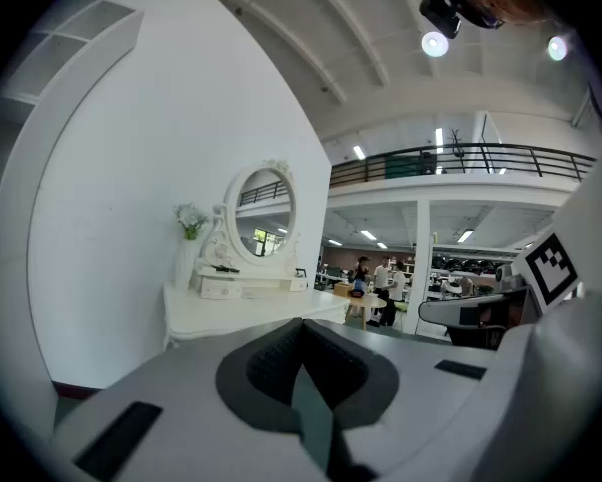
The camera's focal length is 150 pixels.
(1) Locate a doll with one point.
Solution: not in this picture
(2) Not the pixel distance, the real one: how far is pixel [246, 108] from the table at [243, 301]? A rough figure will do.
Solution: 44 in
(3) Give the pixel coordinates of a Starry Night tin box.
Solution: no Starry Night tin box in view
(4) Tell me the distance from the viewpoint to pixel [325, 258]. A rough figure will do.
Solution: 238 in
